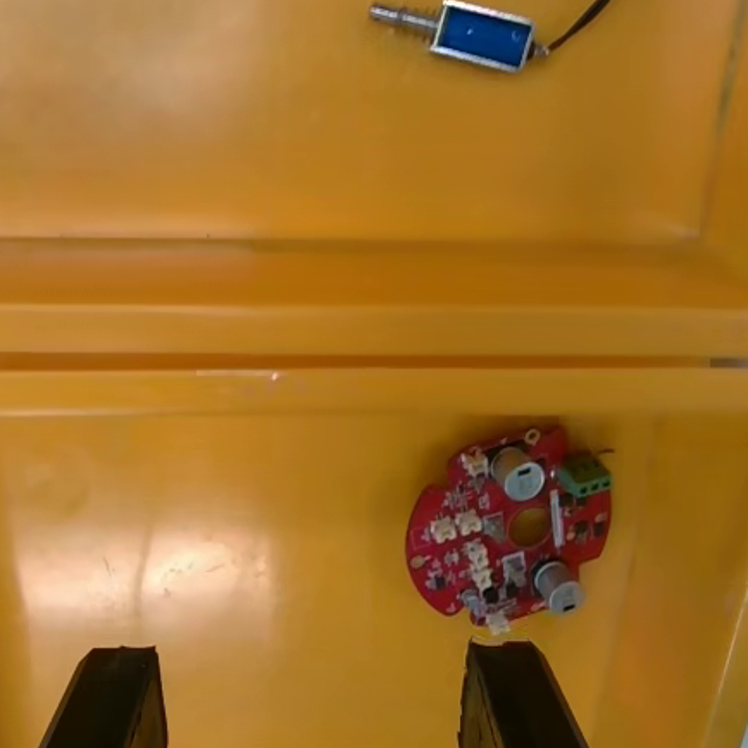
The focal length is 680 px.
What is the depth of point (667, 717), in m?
0.275
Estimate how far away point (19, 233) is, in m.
0.245
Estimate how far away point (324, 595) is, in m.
0.302
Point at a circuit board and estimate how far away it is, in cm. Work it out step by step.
Position in the image: (493, 519)
Opposite edges: (429, 603), (583, 450)
Size in pixels = √((583 − 429)² + (603 − 450)²) = 217 px
Physical size ≈ 9.1 cm
Distance from the camera = focal length × physical size / size in pixels = 680 × 9.1 / 217 = 28.5 cm
